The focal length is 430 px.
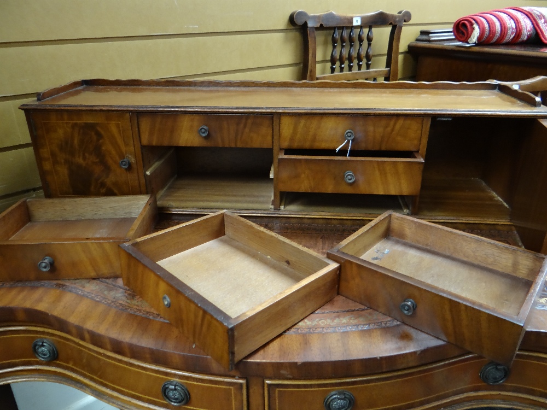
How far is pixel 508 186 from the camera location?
1051 millimetres

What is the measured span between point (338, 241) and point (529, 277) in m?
0.36

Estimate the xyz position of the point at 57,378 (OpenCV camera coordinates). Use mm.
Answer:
(-407, 327, 818)

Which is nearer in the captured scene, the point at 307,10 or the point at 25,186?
the point at 25,186

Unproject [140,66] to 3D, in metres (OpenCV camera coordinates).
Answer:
(-0.45, -0.47, 1.47)

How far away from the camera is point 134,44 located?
1.43 m

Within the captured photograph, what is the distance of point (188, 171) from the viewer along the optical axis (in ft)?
4.33

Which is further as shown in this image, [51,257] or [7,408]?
[7,408]

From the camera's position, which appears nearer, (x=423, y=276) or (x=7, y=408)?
(x=423, y=276)

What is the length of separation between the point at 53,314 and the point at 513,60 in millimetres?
1634

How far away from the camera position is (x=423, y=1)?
2084 mm

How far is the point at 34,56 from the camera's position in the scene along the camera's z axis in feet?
4.04

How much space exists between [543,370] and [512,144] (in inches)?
21.9

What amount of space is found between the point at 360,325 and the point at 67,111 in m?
0.76

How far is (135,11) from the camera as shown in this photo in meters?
1.39

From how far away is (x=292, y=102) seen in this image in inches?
40.3

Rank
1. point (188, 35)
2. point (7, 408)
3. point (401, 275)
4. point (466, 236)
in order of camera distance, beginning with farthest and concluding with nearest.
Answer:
1. point (188, 35)
2. point (7, 408)
3. point (466, 236)
4. point (401, 275)

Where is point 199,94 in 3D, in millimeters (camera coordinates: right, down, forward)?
(-191, -288, 1131)

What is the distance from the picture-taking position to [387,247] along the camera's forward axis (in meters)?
0.88

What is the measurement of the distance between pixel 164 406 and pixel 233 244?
0.33 metres

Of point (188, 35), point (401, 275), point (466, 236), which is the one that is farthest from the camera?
point (188, 35)

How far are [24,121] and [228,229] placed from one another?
769 mm

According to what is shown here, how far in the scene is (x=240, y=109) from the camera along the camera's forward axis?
3.09 feet
